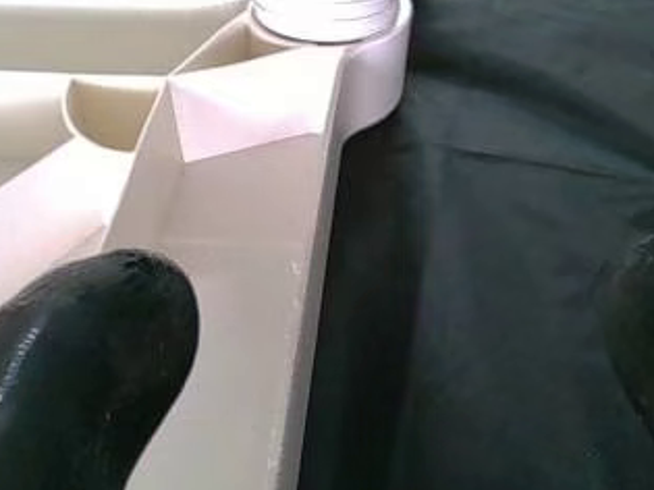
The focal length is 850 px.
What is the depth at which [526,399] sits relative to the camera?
0.221 meters

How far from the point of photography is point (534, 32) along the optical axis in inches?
14.16

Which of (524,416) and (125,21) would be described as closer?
(524,416)

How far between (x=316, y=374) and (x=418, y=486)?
0.143 feet

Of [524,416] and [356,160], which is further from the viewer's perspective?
[356,160]

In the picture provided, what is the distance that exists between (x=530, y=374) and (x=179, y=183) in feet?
0.412

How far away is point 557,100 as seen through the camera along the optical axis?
322mm

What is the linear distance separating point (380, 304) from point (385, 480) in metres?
0.059

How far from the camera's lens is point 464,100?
32.6 cm

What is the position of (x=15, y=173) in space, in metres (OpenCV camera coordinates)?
(-0.103, -0.024, 0.278)

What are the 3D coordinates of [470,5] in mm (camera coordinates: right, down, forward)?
(64, -108, 377)

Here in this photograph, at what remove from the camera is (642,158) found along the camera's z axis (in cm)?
29.4

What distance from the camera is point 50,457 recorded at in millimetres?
64

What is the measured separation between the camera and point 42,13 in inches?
11.33

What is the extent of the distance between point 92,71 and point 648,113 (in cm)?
20.4

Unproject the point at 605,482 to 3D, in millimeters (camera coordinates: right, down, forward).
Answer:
(67, 57, 202)

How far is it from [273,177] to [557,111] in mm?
117

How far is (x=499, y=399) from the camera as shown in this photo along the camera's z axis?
221 millimetres

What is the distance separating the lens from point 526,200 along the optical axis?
0.916 feet

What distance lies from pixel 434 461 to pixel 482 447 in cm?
1.3
